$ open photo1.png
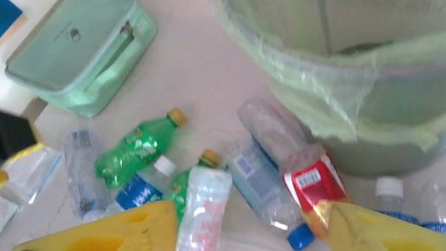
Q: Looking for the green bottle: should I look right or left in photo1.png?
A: left
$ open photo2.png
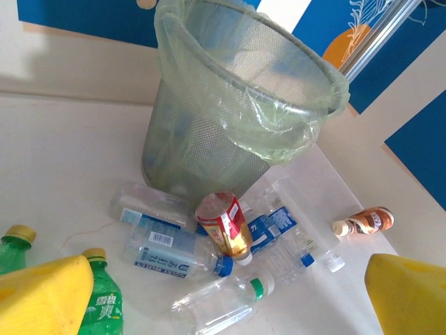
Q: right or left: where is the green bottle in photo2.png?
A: left
